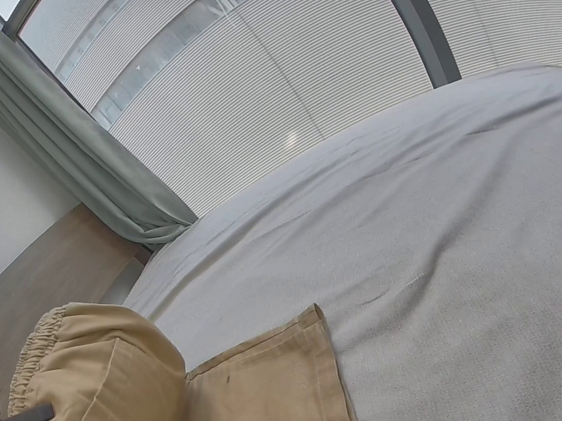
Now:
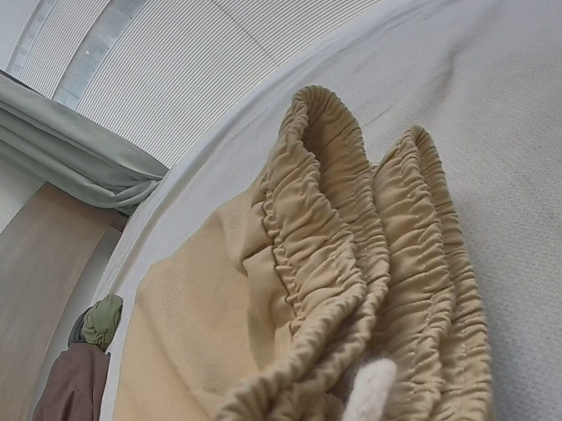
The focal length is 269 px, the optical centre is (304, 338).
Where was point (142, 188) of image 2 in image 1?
[170, 230]
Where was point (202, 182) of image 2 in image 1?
[232, 271]
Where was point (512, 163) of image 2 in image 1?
[431, 389]
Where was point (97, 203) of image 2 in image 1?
[126, 236]
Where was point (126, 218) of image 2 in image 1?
[149, 253]
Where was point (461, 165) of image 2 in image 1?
[404, 380]
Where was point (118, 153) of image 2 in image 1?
[154, 193]
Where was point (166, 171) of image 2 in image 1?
[195, 219]
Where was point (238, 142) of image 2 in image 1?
[267, 244]
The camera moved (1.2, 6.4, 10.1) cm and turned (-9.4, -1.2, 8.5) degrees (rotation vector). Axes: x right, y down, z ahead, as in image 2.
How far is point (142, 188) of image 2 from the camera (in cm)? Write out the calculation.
In image 1: (170, 230)
Lens distortion: too large to triangulate
Estimated depth ≈ 101.2 cm
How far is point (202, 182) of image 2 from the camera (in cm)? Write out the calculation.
In image 1: (232, 271)
Lens distortion: too large to triangulate
Estimated depth ≈ 38.4 cm
